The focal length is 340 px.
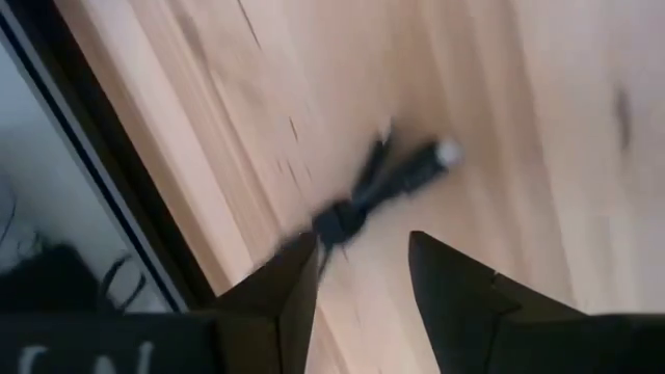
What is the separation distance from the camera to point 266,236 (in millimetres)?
169

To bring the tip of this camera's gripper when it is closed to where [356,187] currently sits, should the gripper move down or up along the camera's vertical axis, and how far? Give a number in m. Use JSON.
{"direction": "up", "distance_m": 0.020}

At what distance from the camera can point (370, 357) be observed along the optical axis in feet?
0.582

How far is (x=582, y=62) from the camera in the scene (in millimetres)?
99

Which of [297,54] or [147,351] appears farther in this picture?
[297,54]

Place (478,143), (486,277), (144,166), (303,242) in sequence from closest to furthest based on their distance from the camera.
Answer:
(486,277)
(303,242)
(478,143)
(144,166)

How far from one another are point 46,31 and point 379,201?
169mm

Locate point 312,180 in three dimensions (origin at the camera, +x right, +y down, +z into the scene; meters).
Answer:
(-0.010, -0.004, 0.147)

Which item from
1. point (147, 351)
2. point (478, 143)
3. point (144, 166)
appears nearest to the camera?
point (147, 351)

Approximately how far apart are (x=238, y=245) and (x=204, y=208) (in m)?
0.027

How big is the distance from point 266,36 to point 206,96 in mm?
41

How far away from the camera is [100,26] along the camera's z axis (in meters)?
0.155

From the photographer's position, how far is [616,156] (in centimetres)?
10.5

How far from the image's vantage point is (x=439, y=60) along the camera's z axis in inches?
4.42

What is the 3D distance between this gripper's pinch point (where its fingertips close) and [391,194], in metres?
0.032

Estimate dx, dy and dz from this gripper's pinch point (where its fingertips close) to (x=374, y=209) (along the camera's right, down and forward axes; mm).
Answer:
(6, -11, 31)

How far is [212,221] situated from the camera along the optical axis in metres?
0.179

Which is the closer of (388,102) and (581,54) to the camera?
(581,54)

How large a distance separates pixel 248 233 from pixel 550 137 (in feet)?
0.449

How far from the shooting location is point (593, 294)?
4.89 inches

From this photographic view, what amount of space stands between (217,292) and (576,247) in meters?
0.181

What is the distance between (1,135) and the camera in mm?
196

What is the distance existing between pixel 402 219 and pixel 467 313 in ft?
0.234

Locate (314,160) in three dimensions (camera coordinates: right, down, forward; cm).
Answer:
(-0.9, -1.3, 14.3)

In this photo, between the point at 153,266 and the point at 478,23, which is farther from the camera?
the point at 153,266

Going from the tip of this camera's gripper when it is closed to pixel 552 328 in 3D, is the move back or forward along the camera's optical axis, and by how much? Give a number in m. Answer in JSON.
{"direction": "back", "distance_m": 0.063}

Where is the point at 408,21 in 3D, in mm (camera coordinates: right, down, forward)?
(24, -56, 111)
